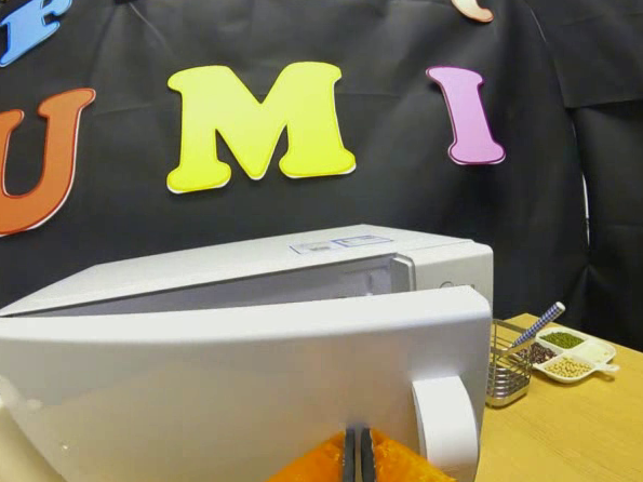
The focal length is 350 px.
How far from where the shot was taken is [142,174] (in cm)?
53.9

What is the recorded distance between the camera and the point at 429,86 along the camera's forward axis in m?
0.690

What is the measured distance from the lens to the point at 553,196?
756 mm

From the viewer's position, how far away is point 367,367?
0.398ft

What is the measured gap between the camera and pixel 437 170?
68.7 centimetres

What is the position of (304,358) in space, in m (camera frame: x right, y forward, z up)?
(-0.007, 0.119, -0.048)

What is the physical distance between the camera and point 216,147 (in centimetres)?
58.5

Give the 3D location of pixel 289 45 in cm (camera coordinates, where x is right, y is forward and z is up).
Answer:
(-8.4, 62.6, 47.4)

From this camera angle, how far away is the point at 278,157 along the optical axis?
61.7cm

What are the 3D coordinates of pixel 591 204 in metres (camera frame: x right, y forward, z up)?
(0.754, 0.758, 0.147)

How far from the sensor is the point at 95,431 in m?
0.116

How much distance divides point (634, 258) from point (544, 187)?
0.340 m

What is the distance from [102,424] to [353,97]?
711mm

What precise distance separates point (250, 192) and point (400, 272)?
17.01 inches

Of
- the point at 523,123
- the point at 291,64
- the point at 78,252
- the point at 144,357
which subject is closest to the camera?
the point at 144,357

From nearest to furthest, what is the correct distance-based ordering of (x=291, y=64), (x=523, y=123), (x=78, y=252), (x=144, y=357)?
(x=144, y=357)
(x=78, y=252)
(x=291, y=64)
(x=523, y=123)

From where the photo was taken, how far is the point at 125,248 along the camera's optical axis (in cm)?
52.4

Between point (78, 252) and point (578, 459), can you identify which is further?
point (78, 252)

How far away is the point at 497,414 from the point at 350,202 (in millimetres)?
480

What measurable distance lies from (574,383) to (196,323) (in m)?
0.478

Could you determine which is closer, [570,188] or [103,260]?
[103,260]

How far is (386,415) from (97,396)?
12.9cm

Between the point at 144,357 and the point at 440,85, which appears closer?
the point at 144,357
